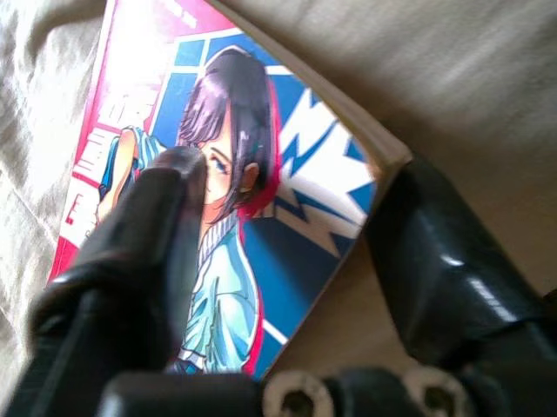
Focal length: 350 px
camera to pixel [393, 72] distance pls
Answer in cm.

8.8

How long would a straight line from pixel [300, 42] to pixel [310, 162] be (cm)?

5.1

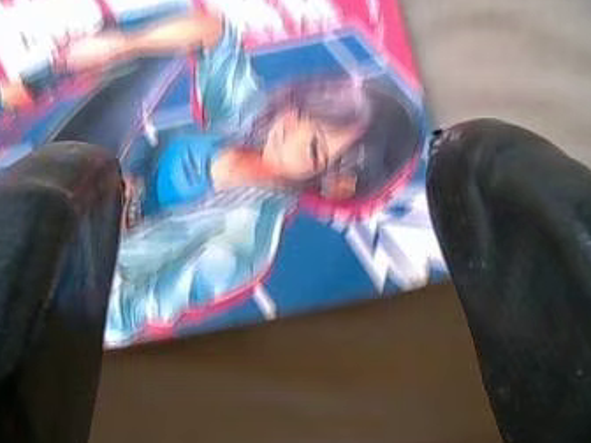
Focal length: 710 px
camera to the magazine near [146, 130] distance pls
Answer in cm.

24.6

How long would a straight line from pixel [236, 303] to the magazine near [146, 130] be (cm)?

7.0

